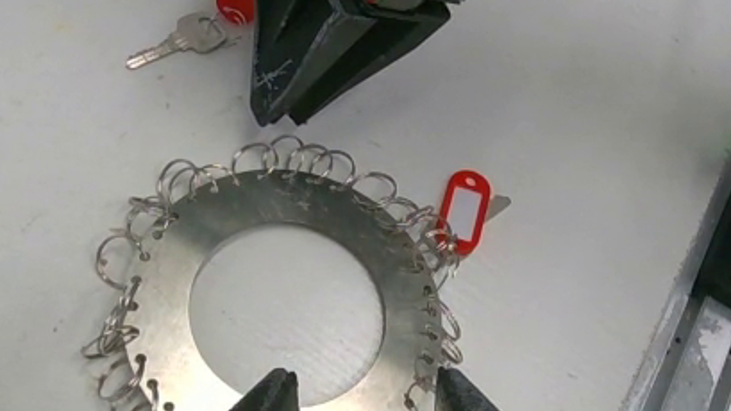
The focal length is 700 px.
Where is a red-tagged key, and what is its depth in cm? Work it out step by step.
Location: (469, 192)
Endpoints: (443, 206), (484, 217)
Size in pixels = sqrt((484 - 443)^2 + (217 - 206)^2) = 42 px
Actual size ≈ 2.1 cm
Distance = focal length * actual size / size in pixels = 700 * 2.1 / 42 = 35.0 cm
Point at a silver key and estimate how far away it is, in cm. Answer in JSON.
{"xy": [199, 31], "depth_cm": 35.7}
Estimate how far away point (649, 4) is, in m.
0.43
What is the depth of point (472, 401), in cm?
12.1
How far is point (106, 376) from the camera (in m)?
0.29
